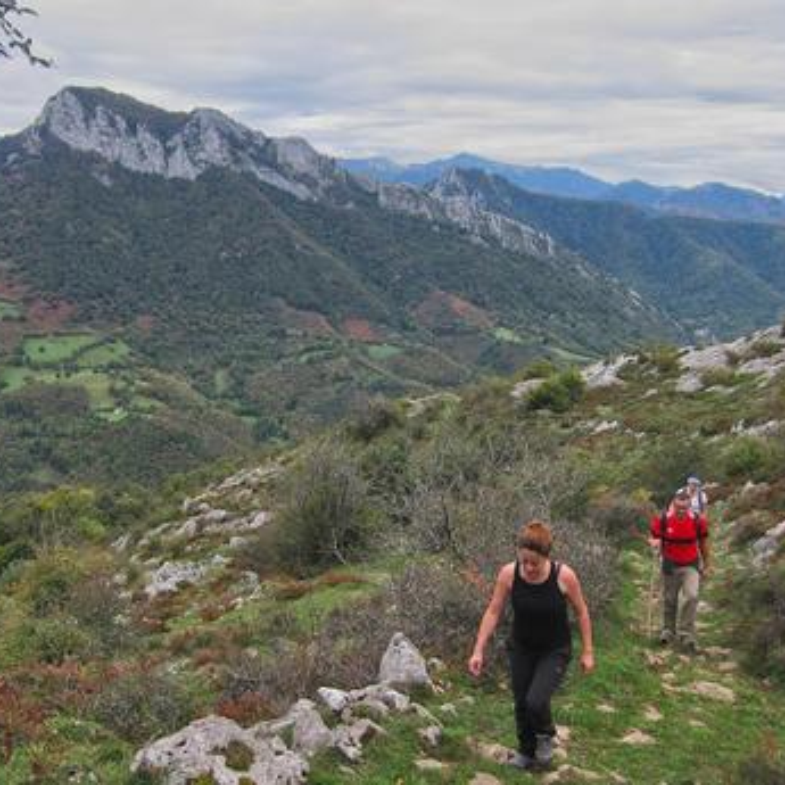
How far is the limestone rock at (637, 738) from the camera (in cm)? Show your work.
Opposite edges: (621, 736), (655, 743)
Actual size ≈ 38.3 cm
Size in pixels = √((655 − 621)² + (743 − 736)²) = 35 px
Focal length ≈ 880 px
Distance = focal length × actual size / size in pixels = 880 × 38.3 / 35 = 963.0 cm
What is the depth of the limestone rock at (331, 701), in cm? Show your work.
Opposite edges: (317, 696), (349, 696)
Actual size ≈ 33.1 cm
Size in pixels = 349 − 317 = 32 px
Distance = focal length × actual size / size in pixels = 880 × 33.1 / 32 = 910.2 cm
